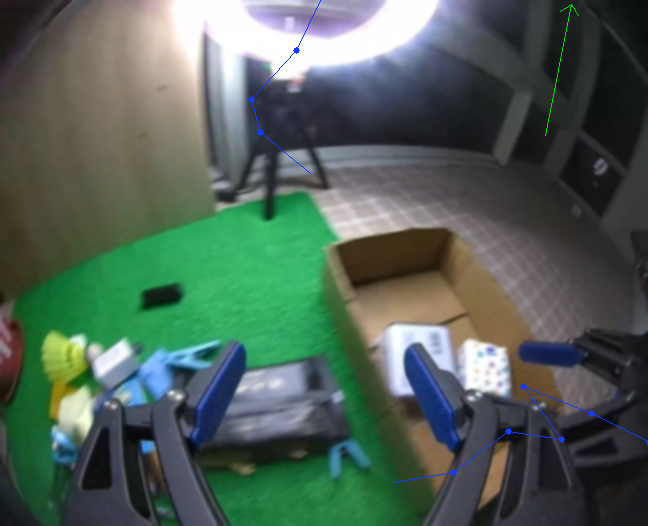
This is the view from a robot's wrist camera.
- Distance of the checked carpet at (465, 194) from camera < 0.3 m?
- no
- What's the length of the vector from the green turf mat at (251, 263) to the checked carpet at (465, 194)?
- 0.46 m
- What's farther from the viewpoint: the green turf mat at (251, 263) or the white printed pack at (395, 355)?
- the green turf mat
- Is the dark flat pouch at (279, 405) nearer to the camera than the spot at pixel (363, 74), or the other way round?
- the dark flat pouch at (279, 405)
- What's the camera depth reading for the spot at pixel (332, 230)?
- 0.33 m
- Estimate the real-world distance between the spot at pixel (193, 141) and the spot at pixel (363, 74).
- 0.35 m
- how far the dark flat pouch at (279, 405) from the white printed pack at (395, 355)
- 0.10 m
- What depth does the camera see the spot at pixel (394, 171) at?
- 0.48 m
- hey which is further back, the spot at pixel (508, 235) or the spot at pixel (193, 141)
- the spot at pixel (508, 235)
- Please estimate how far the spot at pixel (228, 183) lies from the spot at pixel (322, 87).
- 0.25 m
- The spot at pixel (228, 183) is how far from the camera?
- 0.39 m
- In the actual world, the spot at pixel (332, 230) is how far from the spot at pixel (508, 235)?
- 0.35 m
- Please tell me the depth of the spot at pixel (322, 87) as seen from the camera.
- 0.37 m
